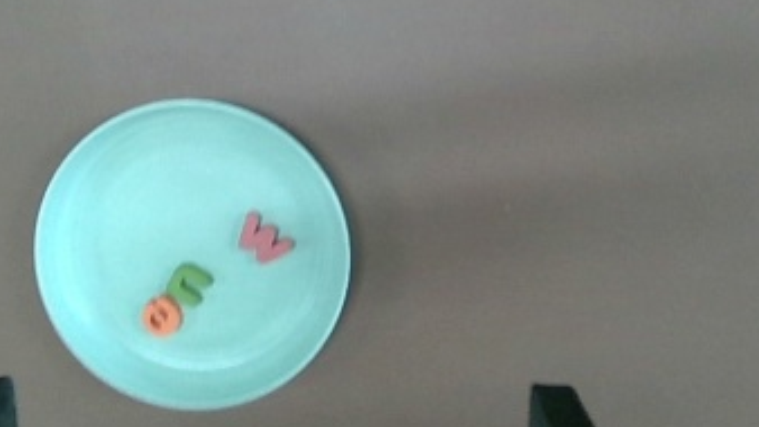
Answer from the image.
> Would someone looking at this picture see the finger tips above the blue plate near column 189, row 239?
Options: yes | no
no
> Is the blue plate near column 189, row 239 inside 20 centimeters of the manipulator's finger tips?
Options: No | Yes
No
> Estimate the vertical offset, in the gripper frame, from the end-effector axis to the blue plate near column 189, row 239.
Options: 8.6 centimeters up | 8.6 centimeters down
8.6 centimeters down
